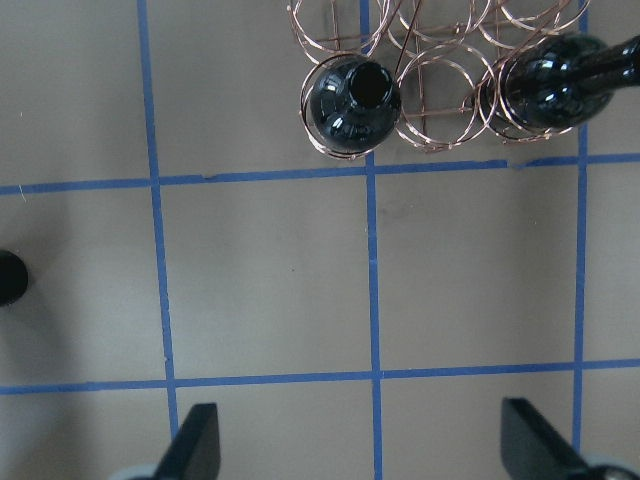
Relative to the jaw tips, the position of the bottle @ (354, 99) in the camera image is higher.
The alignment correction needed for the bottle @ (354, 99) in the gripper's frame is 0.6 cm right and 12.9 cm up.
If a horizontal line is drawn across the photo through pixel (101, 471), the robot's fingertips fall above it.
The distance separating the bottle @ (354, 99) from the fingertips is 17.5 cm.
